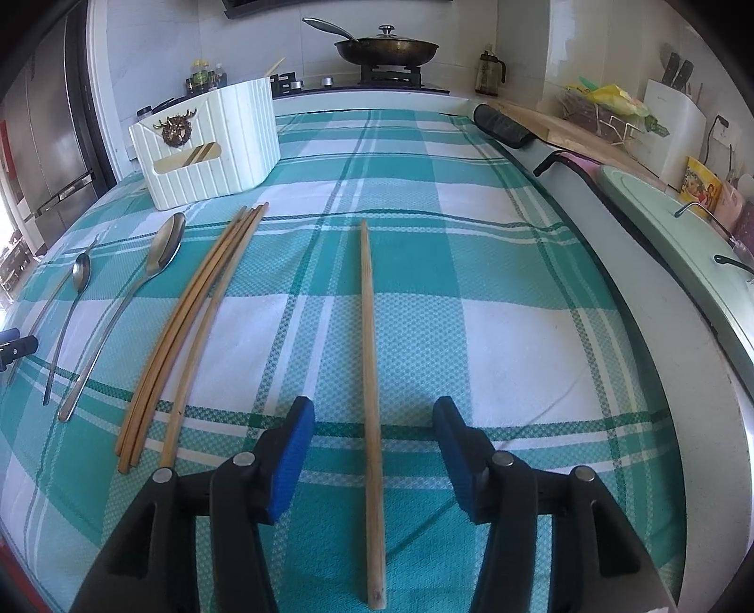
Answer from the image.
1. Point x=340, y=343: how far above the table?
0.0 cm.
